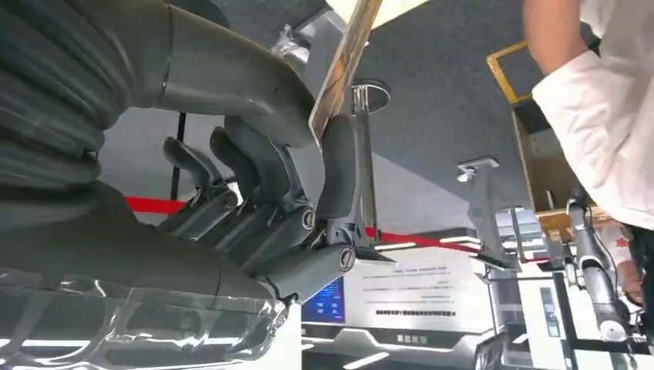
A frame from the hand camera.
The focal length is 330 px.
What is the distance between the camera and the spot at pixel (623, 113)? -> 50.4 centimeters.
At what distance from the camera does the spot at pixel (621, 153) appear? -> 51.0 centimeters.
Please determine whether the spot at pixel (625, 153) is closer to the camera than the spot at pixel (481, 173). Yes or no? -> Yes.
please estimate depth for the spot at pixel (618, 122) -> 50.6 centimeters.
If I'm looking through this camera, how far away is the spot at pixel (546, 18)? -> 46.9 centimeters.
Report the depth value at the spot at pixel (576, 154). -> 55.5 centimeters.
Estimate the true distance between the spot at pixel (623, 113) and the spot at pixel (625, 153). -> 6.0 centimeters.
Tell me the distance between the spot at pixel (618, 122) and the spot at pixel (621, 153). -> 4.8 centimeters.
